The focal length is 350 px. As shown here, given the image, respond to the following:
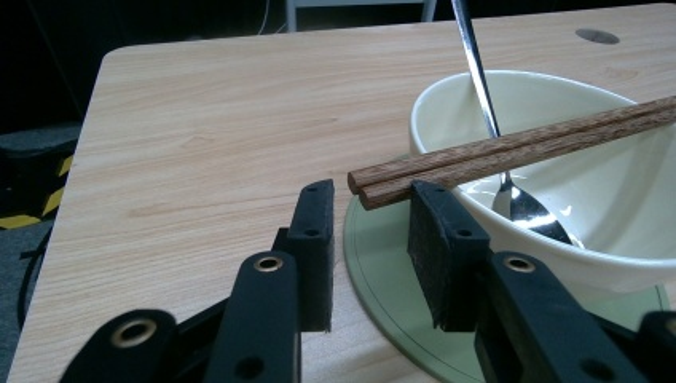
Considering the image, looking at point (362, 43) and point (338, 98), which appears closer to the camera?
point (338, 98)

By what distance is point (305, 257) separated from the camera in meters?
0.076

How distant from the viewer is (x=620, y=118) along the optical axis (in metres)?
0.148

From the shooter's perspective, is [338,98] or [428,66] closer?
[338,98]

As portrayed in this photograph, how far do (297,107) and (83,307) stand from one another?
0.188m

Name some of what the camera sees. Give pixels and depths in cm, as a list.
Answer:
- bowl [557,168]: 18.9 cm

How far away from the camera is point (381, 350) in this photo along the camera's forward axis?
145mm

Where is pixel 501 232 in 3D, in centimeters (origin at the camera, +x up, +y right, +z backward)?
(-1.1, 4.3, -9.2)

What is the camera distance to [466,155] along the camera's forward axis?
0.375 ft

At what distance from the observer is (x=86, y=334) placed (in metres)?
0.143

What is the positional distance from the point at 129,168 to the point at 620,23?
24.18 inches

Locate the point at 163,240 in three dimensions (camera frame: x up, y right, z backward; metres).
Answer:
(-0.025, -0.091, -0.179)

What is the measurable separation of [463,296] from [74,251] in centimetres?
18.5

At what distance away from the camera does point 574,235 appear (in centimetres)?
17.7

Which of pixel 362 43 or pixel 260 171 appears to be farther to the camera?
pixel 362 43

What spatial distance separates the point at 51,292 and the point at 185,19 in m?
1.586

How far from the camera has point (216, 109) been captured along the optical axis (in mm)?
266

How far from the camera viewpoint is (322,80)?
30.8cm
